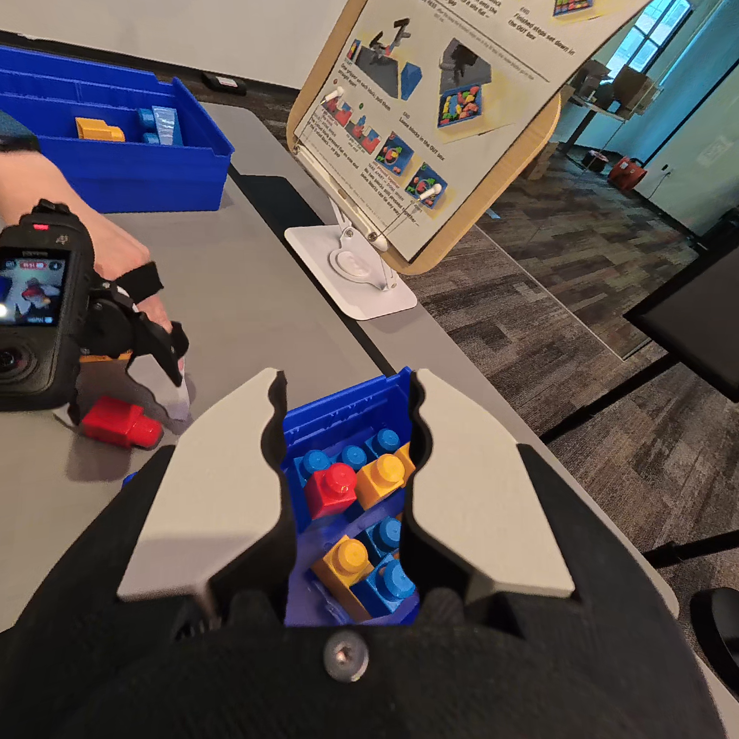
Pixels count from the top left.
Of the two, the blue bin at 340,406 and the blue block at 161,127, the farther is the blue block.
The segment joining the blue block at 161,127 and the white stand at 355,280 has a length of 392 mm.
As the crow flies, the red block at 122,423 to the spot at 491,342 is 1942 mm.
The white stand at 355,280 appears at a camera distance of 639 mm.
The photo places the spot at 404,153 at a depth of 474 mm.
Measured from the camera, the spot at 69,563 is 61 mm away.
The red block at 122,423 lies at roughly 325 mm from the camera.
